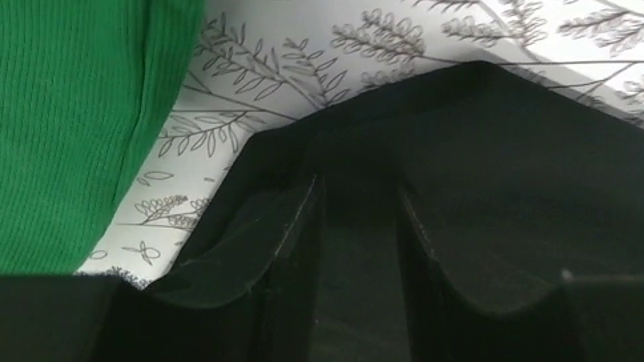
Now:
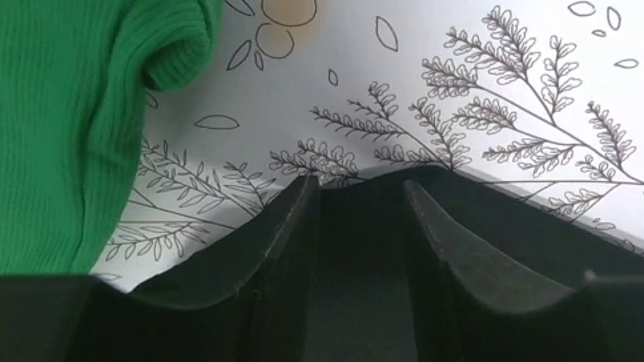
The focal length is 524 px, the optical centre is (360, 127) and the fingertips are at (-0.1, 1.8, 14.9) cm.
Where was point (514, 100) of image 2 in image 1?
out of view
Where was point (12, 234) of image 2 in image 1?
[68, 114]
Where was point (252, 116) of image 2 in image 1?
out of view
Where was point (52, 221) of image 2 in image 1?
[109, 95]
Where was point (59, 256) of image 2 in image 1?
[115, 137]
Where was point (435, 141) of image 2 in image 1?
[508, 13]
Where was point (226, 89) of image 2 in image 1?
out of view
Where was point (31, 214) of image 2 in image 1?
[87, 87]
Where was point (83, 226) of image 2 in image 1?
[141, 99]
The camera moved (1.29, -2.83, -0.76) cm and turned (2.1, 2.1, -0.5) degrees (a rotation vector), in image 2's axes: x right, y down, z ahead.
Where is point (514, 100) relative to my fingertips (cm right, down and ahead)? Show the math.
Match in image 1: out of view, so can't triangulate
Depth by eye ≈ 13.8 cm
Right of the camera = (x - centre x) · depth / focal length = (514 - 360) · 13.8 / 524 = 4.1 cm
Down from the camera = (y - centre y) · depth / focal length = (100 - 127) · 13.8 / 524 = -0.7 cm
From the fingertips = (right, down, depth) - fingertips = (4.1, -0.7, 13.8) - (-0.1, 1.8, 14.9) = (4.2, -2.5, -1.1) cm
Would closing now pinch that exact spot? no
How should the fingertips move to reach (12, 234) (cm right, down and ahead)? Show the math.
Match in image 1: (68, 114)
Lens distortion: small
With the camera's turn undone = (68, 114) rotated by (-2.1, -2.1, 0.5) degrees = (42, 130)
Disparity in y = 130 - 234 = -104 px
Pixels from centre = 130 - 127 = 3 px
Depth = (focal length · move down - pixels from centre · move ahead) / disparity = (524 · (-2.83) - 3 · (-0.76)) / (-104) = (-1482.92 - (-2.28)) / (-104) = -1480.64 / (-104) = 14.2 cm
Right of the camera ≈ -9.6 cm
Down from the camera ≈ 3.0 cm
From the fingertips = (right, down, depth) - fingertips = (-9.6, 3.0, 14.2) - (-0.1, 1.8, 14.9) = (-9.5, 1.2, -0.7) cm
Would closing now pinch that exact spot? no
